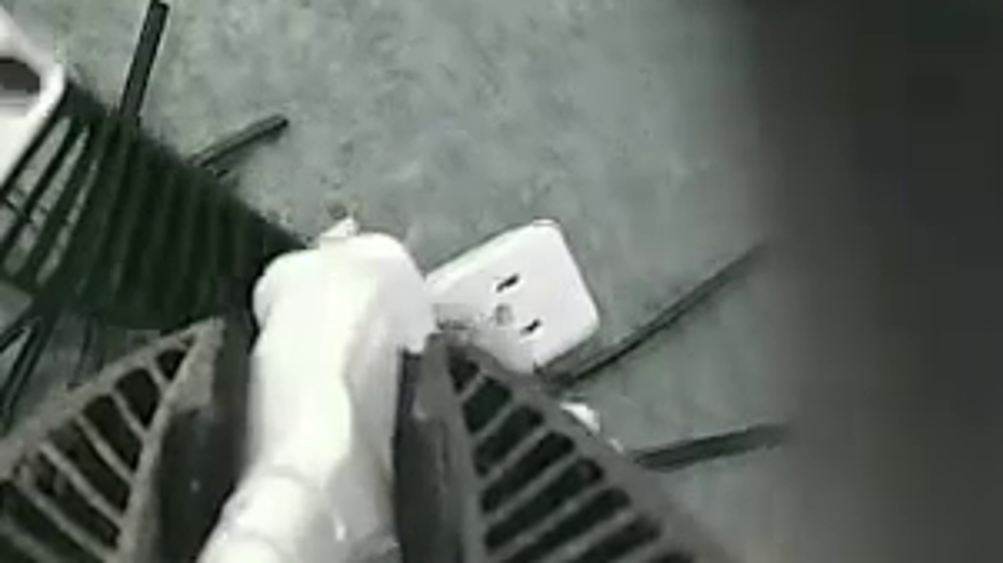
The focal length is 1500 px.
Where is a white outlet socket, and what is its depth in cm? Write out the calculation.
Position in the image: (511, 288)
Opposite edges: (484, 241), (545, 364)
Span in the image = sqrt((545 - 484)**2 + (364 - 241)**2) = 137 px
Actual span ~ 3.1 cm
Depth = focal length * actual span / span in the image = 1500 * 3.1 / 137 = 33.9 cm
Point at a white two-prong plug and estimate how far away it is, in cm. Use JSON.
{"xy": [298, 438], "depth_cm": 11.8}
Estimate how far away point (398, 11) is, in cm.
39.6
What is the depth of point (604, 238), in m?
0.39
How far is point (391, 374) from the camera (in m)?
0.13
